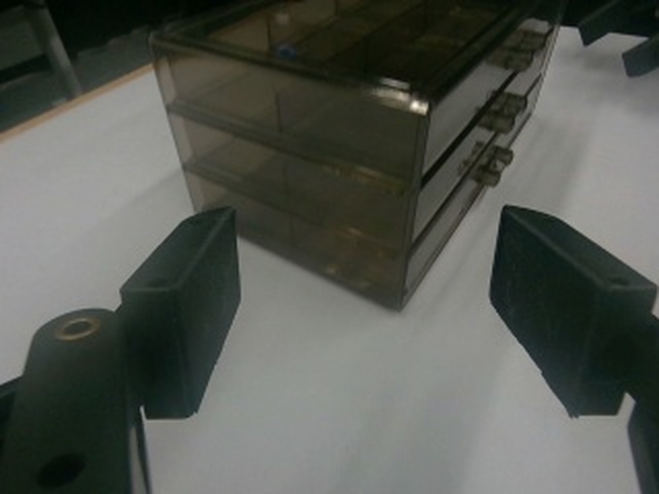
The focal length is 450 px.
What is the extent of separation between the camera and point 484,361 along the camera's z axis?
19.3 cm

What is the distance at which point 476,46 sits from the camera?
0.18 m

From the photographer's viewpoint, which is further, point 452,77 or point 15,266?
point 15,266

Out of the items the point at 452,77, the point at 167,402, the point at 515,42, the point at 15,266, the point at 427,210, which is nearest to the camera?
the point at 167,402

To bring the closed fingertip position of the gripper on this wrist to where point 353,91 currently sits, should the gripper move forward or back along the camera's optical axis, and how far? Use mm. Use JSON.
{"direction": "forward", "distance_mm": 41}

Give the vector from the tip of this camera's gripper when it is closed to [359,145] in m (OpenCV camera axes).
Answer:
(-0.001, -0.040, 0.053)

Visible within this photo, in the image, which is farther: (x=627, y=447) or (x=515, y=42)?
(x=515, y=42)

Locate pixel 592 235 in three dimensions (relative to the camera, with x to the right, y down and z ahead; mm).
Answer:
(149, -6, 250)

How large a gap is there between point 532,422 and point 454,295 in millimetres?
67

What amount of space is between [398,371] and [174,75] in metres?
0.16

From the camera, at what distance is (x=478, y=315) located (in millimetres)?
210

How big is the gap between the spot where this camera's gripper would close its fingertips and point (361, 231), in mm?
80

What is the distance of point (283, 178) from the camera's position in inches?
7.79

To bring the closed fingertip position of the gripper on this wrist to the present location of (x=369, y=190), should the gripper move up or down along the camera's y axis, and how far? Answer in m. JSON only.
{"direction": "up", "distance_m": 0.024}

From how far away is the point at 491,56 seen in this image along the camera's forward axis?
0.18 metres

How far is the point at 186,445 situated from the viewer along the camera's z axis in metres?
0.17

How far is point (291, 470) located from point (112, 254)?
15.4 centimetres

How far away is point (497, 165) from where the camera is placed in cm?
26.4

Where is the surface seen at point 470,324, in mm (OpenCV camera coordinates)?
(66, 36, 207)

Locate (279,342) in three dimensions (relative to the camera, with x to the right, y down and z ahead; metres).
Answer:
(-0.023, 0.043, 0.202)

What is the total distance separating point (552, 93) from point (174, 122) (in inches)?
12.62

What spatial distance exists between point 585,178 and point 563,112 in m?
0.09

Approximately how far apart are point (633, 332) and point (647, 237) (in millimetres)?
220

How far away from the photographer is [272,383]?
18.7 centimetres

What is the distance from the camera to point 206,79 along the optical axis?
18.6cm

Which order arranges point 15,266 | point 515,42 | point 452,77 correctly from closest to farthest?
point 452,77
point 515,42
point 15,266

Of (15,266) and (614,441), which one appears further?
(15,266)
